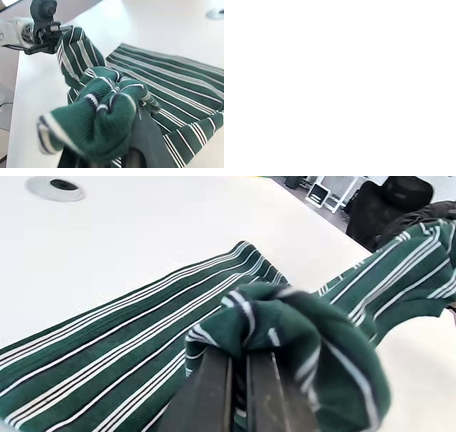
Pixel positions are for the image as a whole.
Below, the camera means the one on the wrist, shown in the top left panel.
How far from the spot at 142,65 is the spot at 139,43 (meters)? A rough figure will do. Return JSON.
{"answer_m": 0.10}
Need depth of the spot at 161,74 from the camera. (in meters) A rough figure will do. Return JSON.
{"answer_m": 0.26}
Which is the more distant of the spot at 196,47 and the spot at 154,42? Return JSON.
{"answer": "spot at 154,42"}
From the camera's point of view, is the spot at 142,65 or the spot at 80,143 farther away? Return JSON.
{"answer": "spot at 142,65"}
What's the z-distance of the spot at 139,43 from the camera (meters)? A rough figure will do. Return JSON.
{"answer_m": 0.37}
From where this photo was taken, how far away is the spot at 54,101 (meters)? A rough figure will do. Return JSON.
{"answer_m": 0.34}
